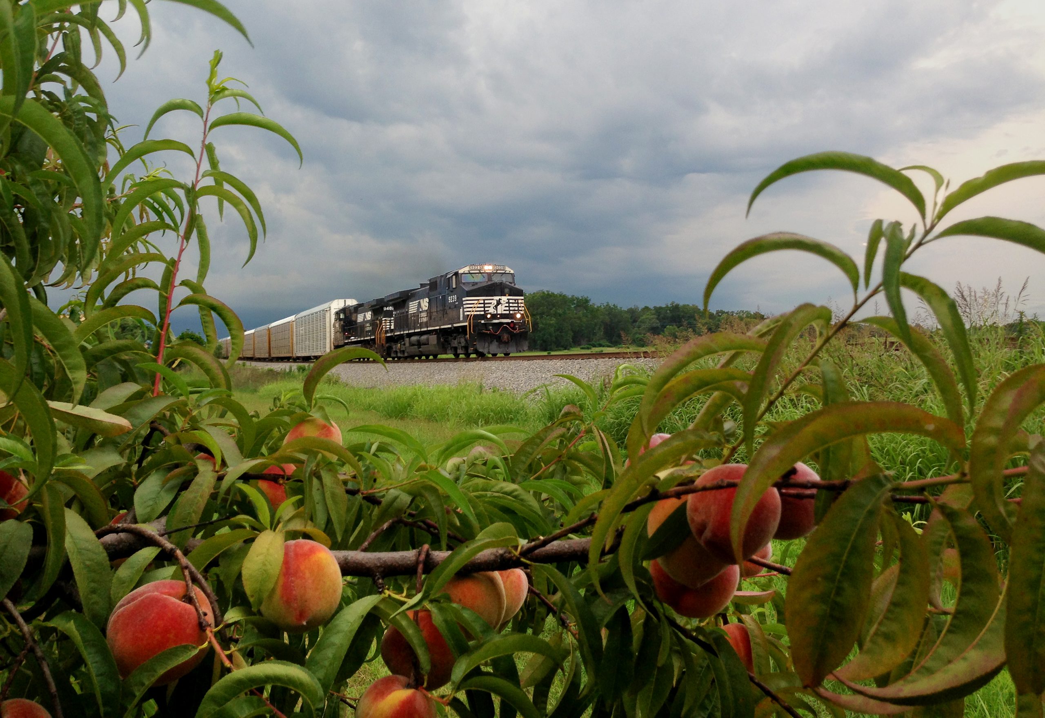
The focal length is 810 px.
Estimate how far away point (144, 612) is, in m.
0.48
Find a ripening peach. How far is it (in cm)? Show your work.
Pixel: (156, 627)
Opposite edges: (110, 649), (208, 601)
Size in pixels = sqrt((208 - 110)^2 + (649 - 601)^2) = 109 px
Real size ≈ 6.5 cm
Depth = focal length * real size / size in pixels = 810 * 6.5 / 109 = 48.3 cm
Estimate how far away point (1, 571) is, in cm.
48.2
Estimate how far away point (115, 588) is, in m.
0.48
